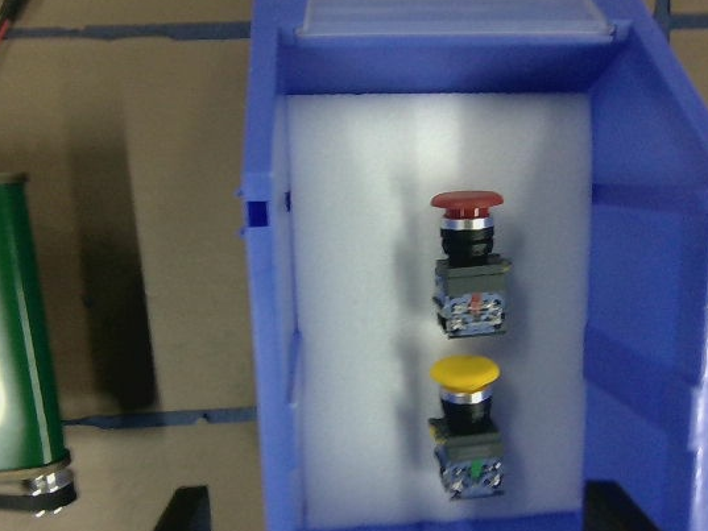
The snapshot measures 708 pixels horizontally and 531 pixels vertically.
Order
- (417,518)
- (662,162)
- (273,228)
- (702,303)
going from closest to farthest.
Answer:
1. (273,228)
2. (702,303)
3. (662,162)
4. (417,518)

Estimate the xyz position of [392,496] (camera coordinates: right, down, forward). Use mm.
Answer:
(24, 142, 376)

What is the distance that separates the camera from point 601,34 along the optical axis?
306 mm

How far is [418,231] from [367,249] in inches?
1.24

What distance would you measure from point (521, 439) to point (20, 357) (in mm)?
288

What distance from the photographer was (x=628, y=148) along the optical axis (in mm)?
315

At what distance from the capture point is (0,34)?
0.35 meters

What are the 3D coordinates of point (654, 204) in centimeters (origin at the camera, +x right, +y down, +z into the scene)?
(14.4, -2.9, 29.6)

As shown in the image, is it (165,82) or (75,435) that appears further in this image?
(75,435)

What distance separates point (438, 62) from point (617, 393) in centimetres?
20.2

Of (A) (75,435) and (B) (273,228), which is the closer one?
(B) (273,228)

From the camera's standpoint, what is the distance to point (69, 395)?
1.274 feet

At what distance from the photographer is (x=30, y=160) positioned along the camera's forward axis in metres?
0.37

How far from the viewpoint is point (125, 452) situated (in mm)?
399

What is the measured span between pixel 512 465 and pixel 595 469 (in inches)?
1.89

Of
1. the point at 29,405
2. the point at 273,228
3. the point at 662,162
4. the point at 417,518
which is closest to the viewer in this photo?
the point at 273,228

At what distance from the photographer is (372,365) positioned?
0.36 m

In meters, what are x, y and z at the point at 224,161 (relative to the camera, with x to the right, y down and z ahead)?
(-0.079, -0.063, 0.374)

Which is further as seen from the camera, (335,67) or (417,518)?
(417,518)

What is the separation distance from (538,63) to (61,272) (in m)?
0.30

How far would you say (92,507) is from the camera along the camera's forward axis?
40.5 centimetres

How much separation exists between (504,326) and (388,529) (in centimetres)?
15.1

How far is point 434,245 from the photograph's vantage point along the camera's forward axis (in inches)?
13.99
